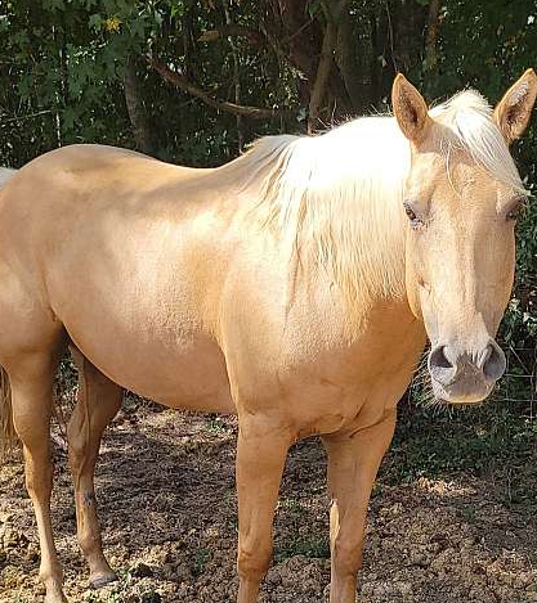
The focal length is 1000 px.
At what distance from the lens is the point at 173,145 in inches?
259

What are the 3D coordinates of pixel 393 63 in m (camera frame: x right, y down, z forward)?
(0.70, -1.34, 5.69)

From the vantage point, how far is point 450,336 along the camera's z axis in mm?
2375

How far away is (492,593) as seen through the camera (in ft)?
13.0

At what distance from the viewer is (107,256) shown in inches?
138

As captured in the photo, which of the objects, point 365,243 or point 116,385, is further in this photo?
point 116,385

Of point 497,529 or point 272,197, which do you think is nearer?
point 272,197

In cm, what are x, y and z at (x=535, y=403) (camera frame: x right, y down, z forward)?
(142, 54, 538)

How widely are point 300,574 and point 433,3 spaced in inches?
118

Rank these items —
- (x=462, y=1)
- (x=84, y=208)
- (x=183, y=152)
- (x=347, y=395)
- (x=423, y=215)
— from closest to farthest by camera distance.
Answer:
(x=423, y=215)
(x=347, y=395)
(x=84, y=208)
(x=462, y=1)
(x=183, y=152)

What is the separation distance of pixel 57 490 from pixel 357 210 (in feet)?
9.41

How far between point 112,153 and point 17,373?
3.09 feet

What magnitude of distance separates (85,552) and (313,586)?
941mm

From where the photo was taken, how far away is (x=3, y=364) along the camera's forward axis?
12.9 feet

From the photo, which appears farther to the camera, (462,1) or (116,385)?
(462,1)

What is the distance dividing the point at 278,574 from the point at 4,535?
1240mm

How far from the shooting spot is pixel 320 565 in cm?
411

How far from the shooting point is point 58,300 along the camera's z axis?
3.66 m

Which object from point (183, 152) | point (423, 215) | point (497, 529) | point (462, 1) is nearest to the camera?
point (423, 215)

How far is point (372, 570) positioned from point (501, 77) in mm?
2642

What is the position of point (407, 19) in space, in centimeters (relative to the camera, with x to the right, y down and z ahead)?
(77, -156, 561)

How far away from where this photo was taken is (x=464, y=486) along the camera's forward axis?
5030 millimetres

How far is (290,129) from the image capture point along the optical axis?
20.2 feet
